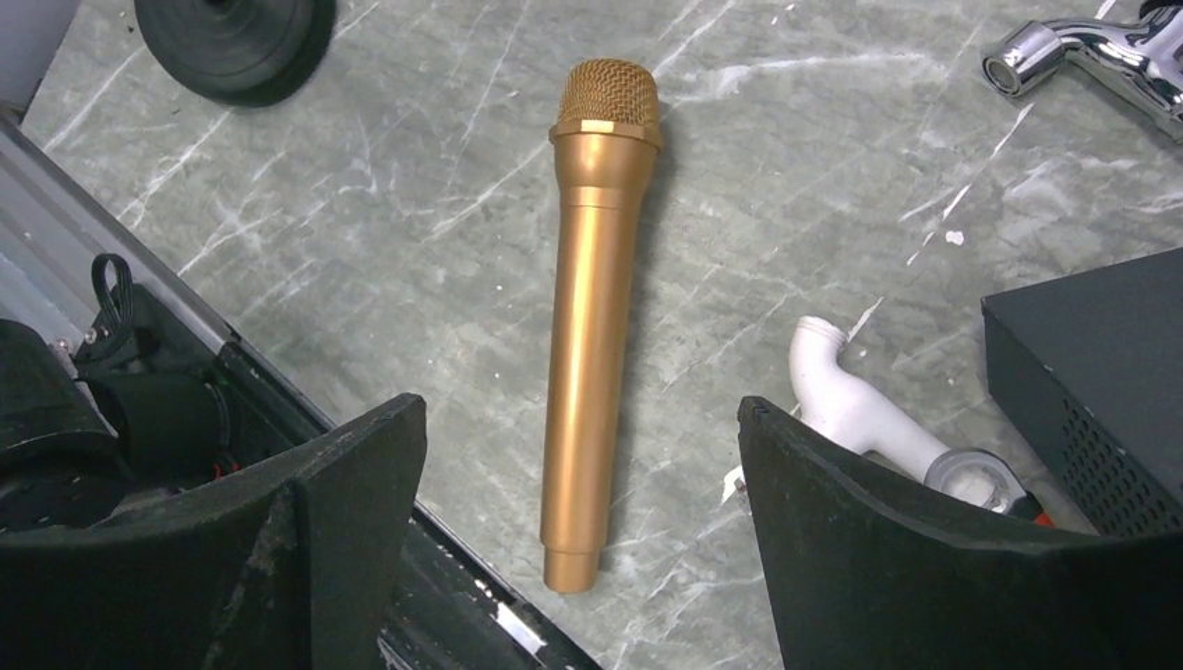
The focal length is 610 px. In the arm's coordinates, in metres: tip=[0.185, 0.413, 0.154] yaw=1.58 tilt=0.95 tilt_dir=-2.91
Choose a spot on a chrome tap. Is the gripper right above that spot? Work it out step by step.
Chrome tap: at (1127, 55)
Spot straight below the gripper: (681, 385)
Offset right in the picture ≈ 0.171 m
Offset up in the picture ≈ 0.124 m
Picture right, in the arm's axes = (cos(yaw), sin(yaw)) = (cos(1.58), sin(1.58)) = (-0.009, 1.000)
Picture up, in the arm's axes = (-sin(yaw), cos(yaw)) = (-1.000, -0.009)
Move = offset right · picture right + offset up · picture up = 0.171 · (-0.009, 1.000) + 0.124 · (-1.000, -0.009) = (-0.126, 0.170) m
New position = tip + move = (0.185, 0.413) + (-0.126, 0.170) = (0.059, 0.583) m
Distance to move = √((-0.126)² + 0.170²) = 0.212 m
Lined up (within 0.02 m)? 0.212 ≥ 0.02, so no
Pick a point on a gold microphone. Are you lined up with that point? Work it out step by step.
Gold microphone: at (606, 136)
Spot straight below the gripper: (681, 385)
Offset right in the picture ≈ -0.021 m
Offset up in the picture ≈ 0.102 m
Picture right, in the arm's axes = (cos(yaw), sin(yaw)) = (cos(1.58), sin(1.58)) = (-0.009, 1.000)
Picture up, in the arm's axes = (-sin(yaw), cos(yaw)) = (-1.000, -0.009)
Move = offset right · picture right + offset up · picture up = -0.021 · (-0.009, 1.000) + 0.102 · (-1.000, -0.009) = (-0.102, -0.022) m
New position = tip + move = (0.185, 0.413) + (-0.102, -0.022) = (0.083, 0.391) m
Distance to move = √((-0.102)² + (-0.022)²) = 0.104 m
Lined up (within 0.02 m)? 0.104 ≥ 0.02, so no
